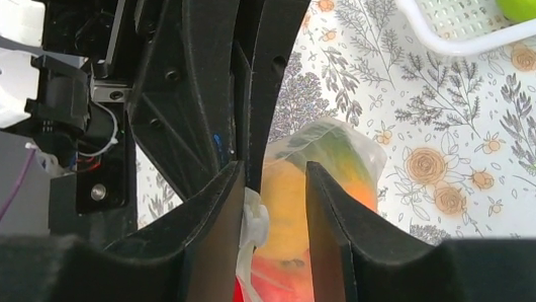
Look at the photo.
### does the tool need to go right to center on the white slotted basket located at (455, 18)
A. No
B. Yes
B

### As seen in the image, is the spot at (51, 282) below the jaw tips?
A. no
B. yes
B

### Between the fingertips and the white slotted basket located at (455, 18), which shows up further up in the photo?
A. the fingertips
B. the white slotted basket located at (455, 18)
B

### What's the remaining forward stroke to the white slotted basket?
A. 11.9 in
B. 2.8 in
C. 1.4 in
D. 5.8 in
A

